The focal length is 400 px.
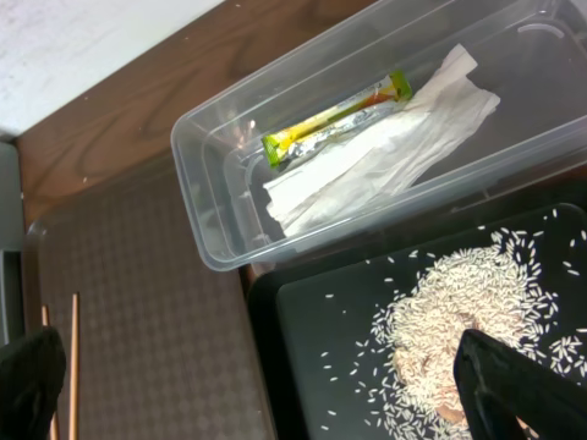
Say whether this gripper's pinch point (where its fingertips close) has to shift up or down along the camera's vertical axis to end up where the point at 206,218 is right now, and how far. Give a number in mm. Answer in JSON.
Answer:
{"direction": "up", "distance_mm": 36}

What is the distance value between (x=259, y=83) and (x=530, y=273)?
0.255m

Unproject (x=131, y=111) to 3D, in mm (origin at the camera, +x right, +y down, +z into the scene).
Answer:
(-200, -134, 471)

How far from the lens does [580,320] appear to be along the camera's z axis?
0.295m

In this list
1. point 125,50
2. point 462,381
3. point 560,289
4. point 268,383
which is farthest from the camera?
point 125,50

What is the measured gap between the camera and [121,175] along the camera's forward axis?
45.6 centimetres

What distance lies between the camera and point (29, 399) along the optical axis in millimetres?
73

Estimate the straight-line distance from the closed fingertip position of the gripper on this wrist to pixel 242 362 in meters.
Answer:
0.291

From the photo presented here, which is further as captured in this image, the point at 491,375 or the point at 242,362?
the point at 242,362

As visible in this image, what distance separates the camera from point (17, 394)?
0.224 ft

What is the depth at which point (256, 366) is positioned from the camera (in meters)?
0.360

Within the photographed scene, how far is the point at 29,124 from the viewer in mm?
528

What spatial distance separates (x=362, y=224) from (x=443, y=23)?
18.3 cm

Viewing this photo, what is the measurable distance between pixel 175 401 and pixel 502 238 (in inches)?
12.89

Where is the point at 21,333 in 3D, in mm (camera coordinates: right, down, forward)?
(-336, 140, 457)

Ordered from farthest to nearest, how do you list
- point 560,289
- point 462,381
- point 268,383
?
1. point 268,383
2. point 560,289
3. point 462,381

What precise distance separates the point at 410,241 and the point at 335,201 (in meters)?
0.070

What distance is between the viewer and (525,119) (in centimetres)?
32.5

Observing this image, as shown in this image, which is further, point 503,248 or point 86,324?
point 86,324

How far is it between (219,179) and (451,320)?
0.223 meters

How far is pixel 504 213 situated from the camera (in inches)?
12.62

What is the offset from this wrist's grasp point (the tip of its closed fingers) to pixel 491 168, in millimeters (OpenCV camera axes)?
(138, -69, 178)

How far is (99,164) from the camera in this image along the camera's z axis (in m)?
0.474

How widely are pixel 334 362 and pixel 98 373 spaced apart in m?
0.267

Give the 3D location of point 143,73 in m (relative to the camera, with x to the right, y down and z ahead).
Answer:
(-0.186, -0.181, 0.474)

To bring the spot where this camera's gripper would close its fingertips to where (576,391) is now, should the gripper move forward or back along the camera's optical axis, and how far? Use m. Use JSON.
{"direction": "back", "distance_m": 0.021}

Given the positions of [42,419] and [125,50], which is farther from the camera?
[125,50]
